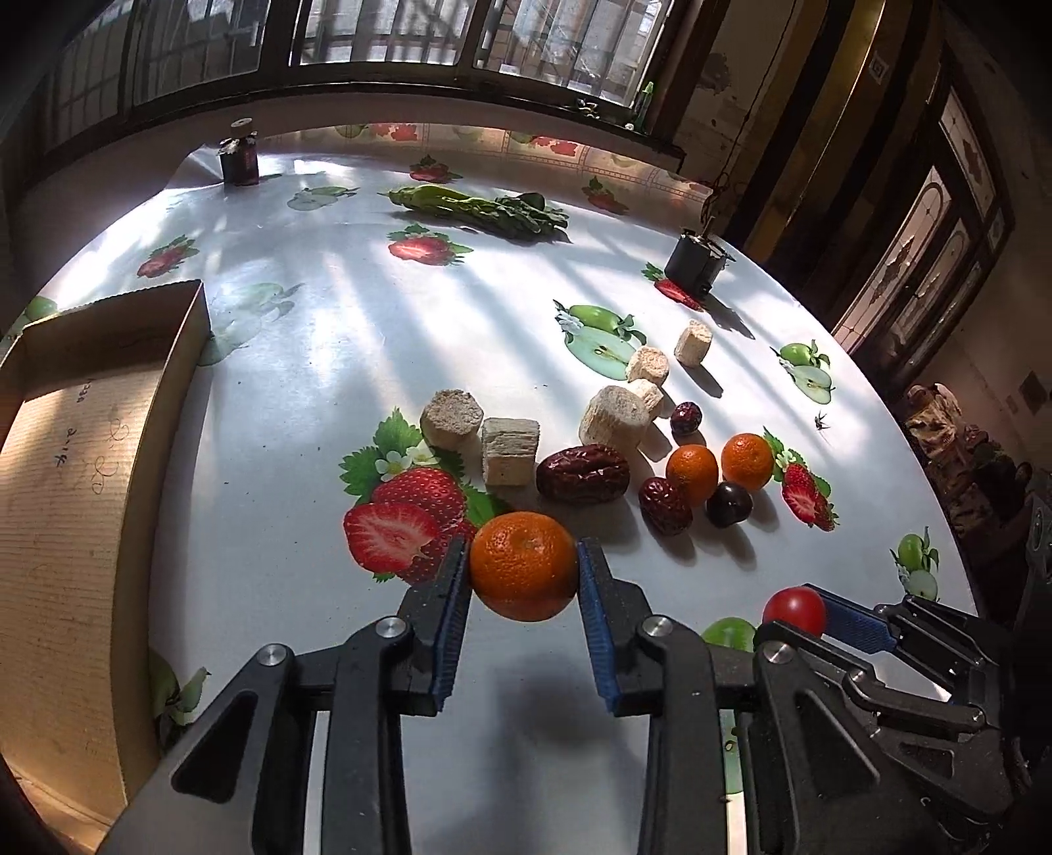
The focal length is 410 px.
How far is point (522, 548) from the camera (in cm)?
11.1
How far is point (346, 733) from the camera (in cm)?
4.7
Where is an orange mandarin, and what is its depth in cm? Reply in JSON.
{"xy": [523, 565], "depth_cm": 10.8}
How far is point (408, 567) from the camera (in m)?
0.151
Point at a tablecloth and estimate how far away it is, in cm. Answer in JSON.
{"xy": [329, 328], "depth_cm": 22.2}
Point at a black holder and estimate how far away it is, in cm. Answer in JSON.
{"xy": [694, 264], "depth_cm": 37.7}
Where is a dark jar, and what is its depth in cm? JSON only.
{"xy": [238, 157], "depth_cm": 34.0}
